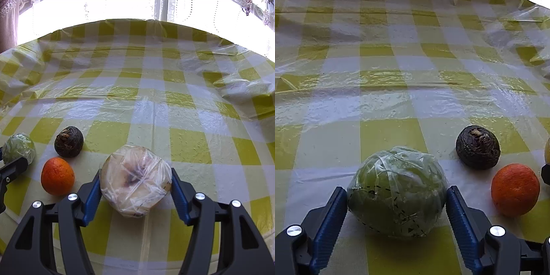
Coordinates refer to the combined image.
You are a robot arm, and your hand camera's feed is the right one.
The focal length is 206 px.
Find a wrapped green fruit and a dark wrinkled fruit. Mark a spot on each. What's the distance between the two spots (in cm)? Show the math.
Wrapped green fruit: at (396, 192), depth ≈ 10.2 cm
Dark wrinkled fruit: at (478, 147), depth ≈ 15.5 cm
Offset in the image plane ≈ 6.8 cm
Depth offset = 15.5 - 10.2 = 5.3 cm
Straight-line distance = √(offset in the image plane² + depth offset²) = √(6.8² + 5.3²) = 8.6 cm
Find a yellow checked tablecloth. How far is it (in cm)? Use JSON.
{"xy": [396, 86], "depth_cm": 24.7}
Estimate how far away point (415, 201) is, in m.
0.102
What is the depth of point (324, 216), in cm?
8.8
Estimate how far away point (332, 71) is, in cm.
26.8
